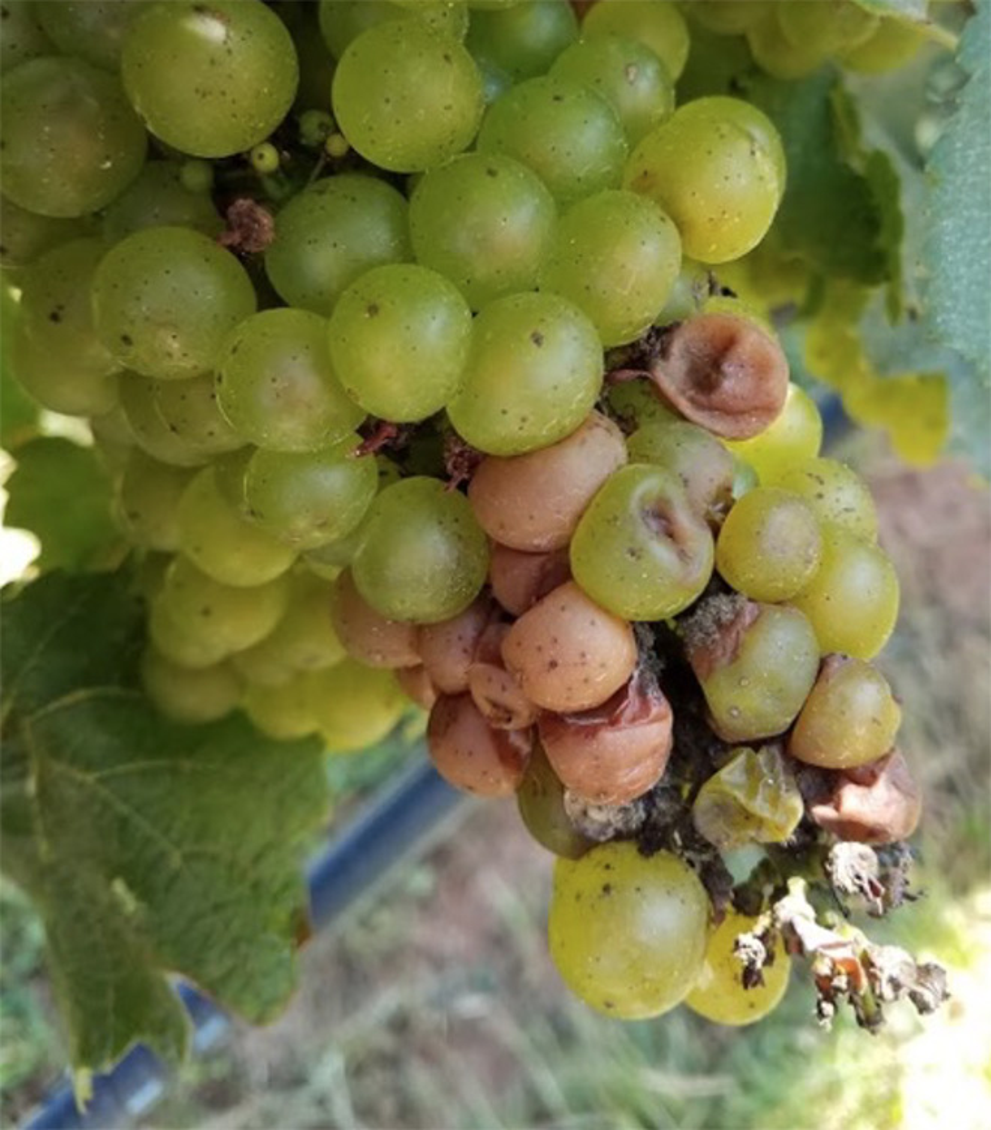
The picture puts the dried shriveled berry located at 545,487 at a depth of 218 mm.
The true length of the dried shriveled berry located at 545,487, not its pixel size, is 15 mm.
